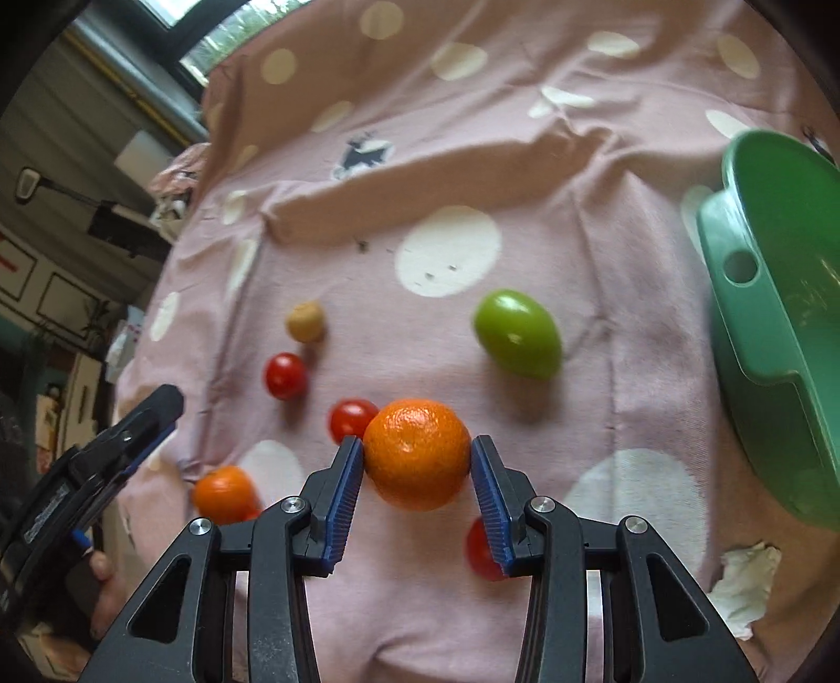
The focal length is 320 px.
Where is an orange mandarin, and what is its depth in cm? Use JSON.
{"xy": [417, 454], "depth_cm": 11.3}
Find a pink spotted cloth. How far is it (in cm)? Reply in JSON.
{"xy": [451, 174], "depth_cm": 19.5}
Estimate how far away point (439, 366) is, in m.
0.17
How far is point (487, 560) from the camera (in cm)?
10.6
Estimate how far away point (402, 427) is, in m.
0.12
